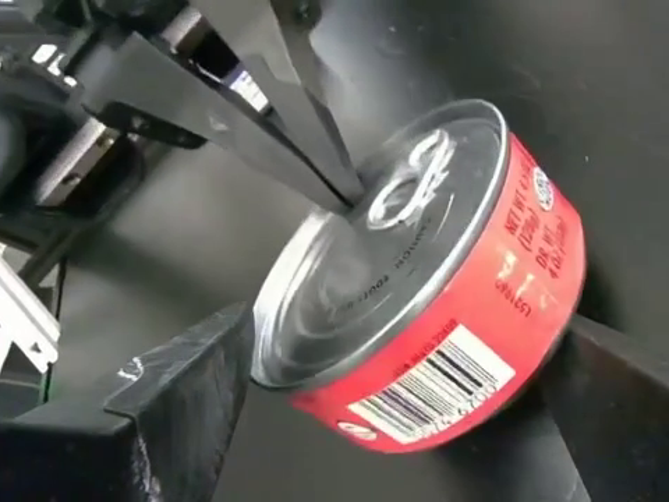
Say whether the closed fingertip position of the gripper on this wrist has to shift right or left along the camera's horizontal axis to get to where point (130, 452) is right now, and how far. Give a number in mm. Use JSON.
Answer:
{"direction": "left", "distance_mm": 42}

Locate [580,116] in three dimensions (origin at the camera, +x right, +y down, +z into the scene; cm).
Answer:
(7.9, -4.3, 14.0)

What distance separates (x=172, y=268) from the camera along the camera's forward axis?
266 mm

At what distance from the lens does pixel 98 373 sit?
0.268m

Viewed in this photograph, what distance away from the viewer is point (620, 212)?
0.394ft

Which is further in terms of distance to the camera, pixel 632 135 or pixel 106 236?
pixel 106 236

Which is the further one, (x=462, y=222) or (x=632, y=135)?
(x=632, y=135)

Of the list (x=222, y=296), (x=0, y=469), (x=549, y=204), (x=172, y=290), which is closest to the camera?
(x=0, y=469)

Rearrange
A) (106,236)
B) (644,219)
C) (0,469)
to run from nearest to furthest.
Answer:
(0,469) → (644,219) → (106,236)

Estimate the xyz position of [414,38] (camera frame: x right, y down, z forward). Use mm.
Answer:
(39, -102, 215)

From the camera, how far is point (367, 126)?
20.8 centimetres

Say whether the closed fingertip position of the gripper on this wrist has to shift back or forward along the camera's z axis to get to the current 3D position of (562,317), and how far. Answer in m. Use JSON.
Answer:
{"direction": "back", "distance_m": 0.020}

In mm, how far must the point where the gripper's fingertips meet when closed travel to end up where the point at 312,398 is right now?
28

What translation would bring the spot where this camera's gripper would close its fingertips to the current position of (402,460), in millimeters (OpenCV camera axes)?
(3, 42, 21)

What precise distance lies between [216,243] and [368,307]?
0.167 metres

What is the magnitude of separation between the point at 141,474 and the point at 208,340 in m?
0.026

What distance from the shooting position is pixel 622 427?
2.84 inches

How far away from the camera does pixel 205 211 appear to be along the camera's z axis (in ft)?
0.889

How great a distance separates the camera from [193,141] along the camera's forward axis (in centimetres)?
15.6

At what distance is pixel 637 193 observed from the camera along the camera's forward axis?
119 mm

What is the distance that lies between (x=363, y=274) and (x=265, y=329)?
3.3 cm

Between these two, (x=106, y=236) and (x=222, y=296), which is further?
(x=106, y=236)

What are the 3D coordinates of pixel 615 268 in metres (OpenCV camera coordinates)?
(0.074, 0.005, 0.115)

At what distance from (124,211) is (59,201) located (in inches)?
7.81

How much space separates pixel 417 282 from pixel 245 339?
0.128 feet

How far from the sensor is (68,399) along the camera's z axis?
65 mm

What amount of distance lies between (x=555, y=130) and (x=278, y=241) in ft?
0.408
